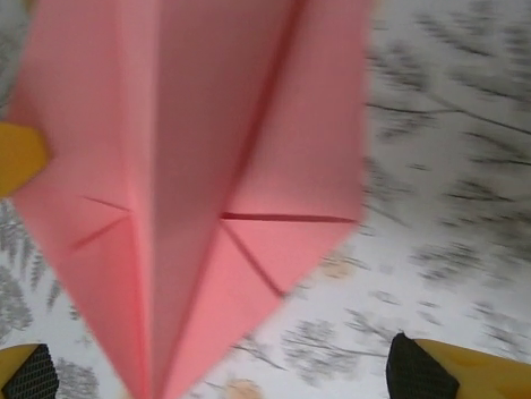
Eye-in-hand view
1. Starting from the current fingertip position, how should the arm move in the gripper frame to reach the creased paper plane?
Left: 1.4 centimetres, up: 0.8 centimetres, forward: 8.7 centimetres.
